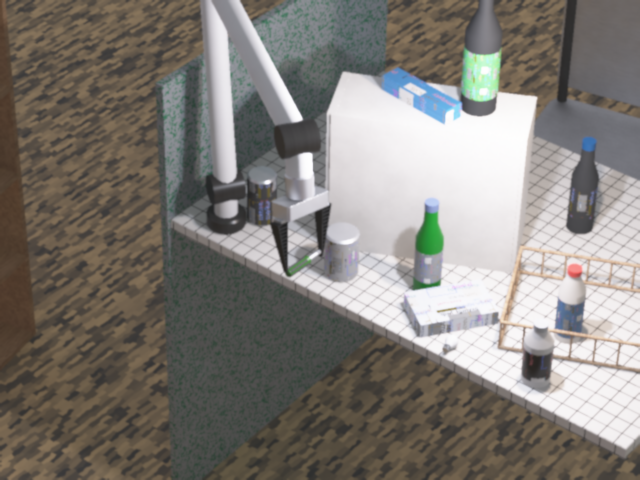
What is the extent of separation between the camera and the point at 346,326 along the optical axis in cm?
535.1

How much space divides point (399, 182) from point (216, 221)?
43.2 centimetres

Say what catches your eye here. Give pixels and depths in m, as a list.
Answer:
- bottle (570, 304): 4.090 m
- can (341, 252): 4.251 m

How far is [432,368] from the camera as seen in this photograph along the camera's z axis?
17.691ft

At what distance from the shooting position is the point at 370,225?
14.244 feet

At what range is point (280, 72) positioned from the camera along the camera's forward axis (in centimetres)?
460.0

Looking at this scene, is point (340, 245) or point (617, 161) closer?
point (340, 245)

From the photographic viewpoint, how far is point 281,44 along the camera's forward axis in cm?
455.7

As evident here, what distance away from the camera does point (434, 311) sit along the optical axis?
4.175 m

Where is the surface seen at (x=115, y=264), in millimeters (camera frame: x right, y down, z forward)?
(-581, 70, 5727)

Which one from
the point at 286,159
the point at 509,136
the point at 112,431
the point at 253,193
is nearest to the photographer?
the point at 286,159

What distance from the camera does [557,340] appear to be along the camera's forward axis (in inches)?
163.83

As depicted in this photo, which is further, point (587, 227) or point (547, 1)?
point (547, 1)

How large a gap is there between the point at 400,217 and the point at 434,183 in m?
0.122

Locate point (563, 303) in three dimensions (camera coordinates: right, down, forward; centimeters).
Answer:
(49.5, 12.9, 409.7)

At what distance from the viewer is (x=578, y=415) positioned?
3.982m

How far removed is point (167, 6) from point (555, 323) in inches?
119.69

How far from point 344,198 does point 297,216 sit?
1.545ft
